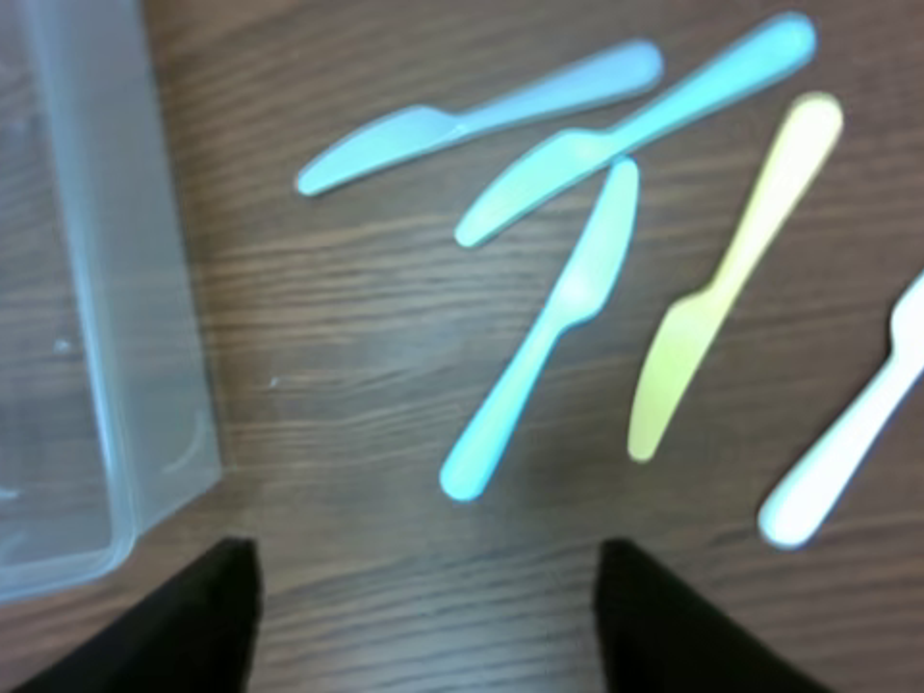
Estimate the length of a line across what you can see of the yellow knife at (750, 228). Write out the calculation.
True size ≈ 17.0 cm
Opposite edges: (627, 439), (829, 95)
Size in pixels = √((829 - 627)² + (439 - 95)²) = 399 px
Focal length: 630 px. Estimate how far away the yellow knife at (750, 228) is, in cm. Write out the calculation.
Depth = focal length · true size / size in pixels = 630 · 17.0 / 399 = 26.8 cm
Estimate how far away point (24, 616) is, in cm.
34.3
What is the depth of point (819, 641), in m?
0.274
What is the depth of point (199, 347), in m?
0.309
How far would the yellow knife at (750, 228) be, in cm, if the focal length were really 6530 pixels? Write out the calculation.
Depth = focal length · true size / size in pixels = 6530 · 17.0 / 399 = 278.2 cm
